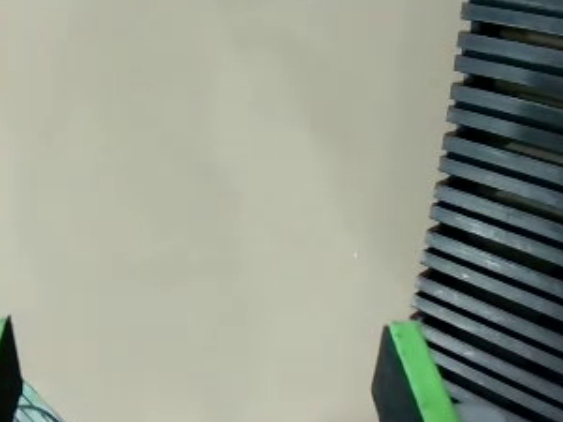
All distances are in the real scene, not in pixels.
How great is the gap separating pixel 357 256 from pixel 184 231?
0.107 meters

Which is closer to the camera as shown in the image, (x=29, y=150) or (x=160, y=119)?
(x=160, y=119)

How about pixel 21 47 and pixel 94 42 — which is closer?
pixel 94 42

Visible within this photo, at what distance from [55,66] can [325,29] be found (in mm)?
215

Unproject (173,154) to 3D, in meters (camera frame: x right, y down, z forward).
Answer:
(-0.054, -0.028, 0.335)

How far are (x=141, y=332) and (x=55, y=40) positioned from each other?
18.9cm

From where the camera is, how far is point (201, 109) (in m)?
0.316

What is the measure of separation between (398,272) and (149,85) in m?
0.165

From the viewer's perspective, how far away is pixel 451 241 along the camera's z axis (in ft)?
0.691

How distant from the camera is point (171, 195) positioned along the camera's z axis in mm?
343

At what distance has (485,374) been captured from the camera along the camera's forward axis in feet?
0.694

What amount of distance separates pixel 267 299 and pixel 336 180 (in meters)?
0.071

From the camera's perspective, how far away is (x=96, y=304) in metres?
0.414

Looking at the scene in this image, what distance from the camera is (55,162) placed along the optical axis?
16.46 inches

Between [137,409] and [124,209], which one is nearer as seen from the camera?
[124,209]

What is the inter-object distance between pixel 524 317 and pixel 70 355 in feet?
1.126

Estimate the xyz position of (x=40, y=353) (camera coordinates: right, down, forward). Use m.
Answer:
(-0.181, 0.112, 0.485)

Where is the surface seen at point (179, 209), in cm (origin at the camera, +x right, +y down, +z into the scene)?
(-5.2, -0.1, 34.2)

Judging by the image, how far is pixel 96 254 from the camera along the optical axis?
1.326ft

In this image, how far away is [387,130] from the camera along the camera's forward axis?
0.821 ft

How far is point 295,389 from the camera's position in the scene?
12.11 inches

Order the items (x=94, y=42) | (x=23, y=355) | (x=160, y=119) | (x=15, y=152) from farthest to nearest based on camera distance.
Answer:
(x=23, y=355) → (x=15, y=152) → (x=94, y=42) → (x=160, y=119)

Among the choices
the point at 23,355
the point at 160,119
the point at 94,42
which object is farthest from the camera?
the point at 23,355
